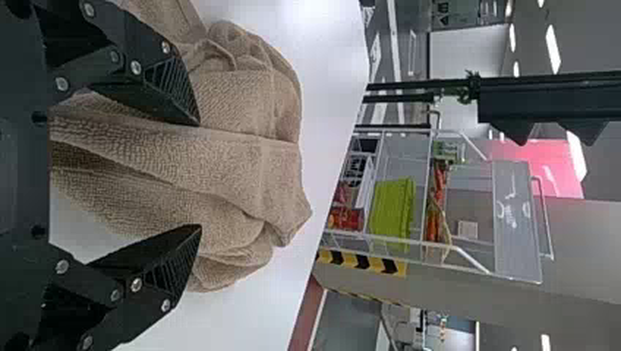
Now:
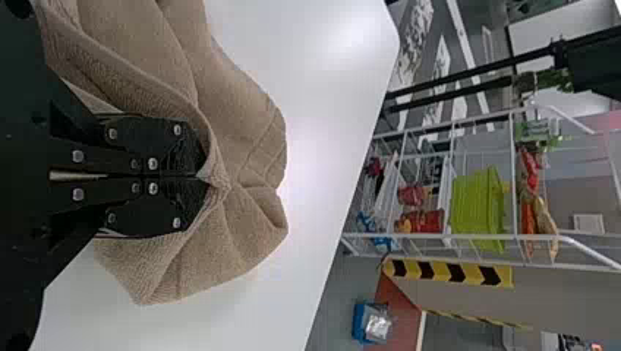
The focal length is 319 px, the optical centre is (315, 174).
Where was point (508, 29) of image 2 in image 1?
[430, 36]
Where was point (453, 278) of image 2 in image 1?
[358, 265]
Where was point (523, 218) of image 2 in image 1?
[428, 227]
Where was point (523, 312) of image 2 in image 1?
[408, 295]
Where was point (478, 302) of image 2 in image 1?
[375, 285]
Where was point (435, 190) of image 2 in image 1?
[353, 184]
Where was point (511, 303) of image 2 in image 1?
[401, 288]
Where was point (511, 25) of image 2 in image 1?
[432, 33]
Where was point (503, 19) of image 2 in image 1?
[426, 24]
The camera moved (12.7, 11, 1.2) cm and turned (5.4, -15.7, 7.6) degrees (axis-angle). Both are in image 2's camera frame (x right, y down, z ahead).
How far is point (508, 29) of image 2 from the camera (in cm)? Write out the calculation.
In image 1: (430, 36)
Lens distortion: small
Without the rotation = (430, 36) rotated by (-5.4, 15.7, -7.6) degrees = (514, 33)
Parallax in x = 514 − 508 = 6 px, too small to triangulate
Depth ≈ 917.6 cm
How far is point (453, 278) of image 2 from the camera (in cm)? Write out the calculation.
In image 1: (358, 265)
Lens distortion: small
Without the rotation = (358, 265) rotated by (-5.4, 15.7, -7.6) degrees = (472, 295)
Parallax in x = 472 − 453 = 19 px
Pixels from centre = 472 − 315 = 157 px
Depth = (focal length × move right − pixels from centre × move ahead) ÷ parallax = (319 × 12.7 − 157 × 1.2) ÷ 19 = (4051.3 − 188.4) ÷ 19 = 3862.9 ÷ 19 = 203.3 cm
